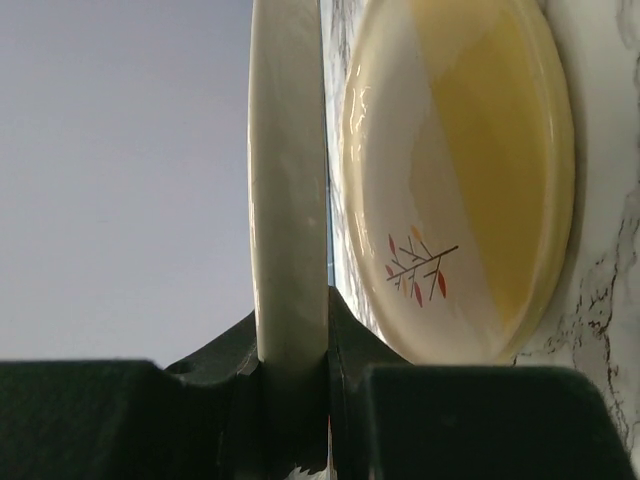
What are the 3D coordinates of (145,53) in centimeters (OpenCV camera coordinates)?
(-28.6, -30.9, 62.5)

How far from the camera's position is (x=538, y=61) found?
0.114 m

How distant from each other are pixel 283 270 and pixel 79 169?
69.2cm

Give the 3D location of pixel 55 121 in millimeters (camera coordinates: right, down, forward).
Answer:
(-423, -195, 613)

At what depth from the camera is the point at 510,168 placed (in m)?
0.134

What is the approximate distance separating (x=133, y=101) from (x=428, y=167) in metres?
0.606

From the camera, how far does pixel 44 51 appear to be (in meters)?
0.590

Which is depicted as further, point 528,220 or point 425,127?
point 425,127

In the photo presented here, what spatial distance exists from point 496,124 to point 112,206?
67.1 cm

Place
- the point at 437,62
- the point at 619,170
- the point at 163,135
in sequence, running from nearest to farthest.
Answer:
the point at 619,170
the point at 437,62
the point at 163,135

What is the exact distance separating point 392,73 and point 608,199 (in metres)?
0.135

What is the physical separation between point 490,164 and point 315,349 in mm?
102

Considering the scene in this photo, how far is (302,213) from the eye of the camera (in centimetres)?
7.9

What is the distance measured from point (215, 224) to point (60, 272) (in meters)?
0.272

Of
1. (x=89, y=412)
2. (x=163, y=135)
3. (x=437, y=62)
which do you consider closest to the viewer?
(x=89, y=412)

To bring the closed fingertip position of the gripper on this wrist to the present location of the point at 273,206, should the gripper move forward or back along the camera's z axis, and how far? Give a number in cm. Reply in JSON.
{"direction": "back", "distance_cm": 7.0}

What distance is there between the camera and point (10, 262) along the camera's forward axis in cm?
63.9

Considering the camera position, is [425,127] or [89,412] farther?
[425,127]

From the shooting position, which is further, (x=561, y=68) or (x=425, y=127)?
(x=425, y=127)

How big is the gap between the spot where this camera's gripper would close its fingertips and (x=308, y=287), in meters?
0.068

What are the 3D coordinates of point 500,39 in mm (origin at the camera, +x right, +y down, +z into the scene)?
(60, -69, 130)

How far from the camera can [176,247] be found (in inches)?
27.73

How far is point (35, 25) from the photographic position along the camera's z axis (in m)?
0.581

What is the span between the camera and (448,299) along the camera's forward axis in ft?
0.618

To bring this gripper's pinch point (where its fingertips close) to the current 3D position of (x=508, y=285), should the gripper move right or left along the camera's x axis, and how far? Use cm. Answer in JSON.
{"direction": "right", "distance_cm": 7.4}

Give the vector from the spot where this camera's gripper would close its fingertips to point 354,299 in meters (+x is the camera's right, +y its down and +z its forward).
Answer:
(0.036, 0.033, 0.219)

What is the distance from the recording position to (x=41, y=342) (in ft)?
2.228
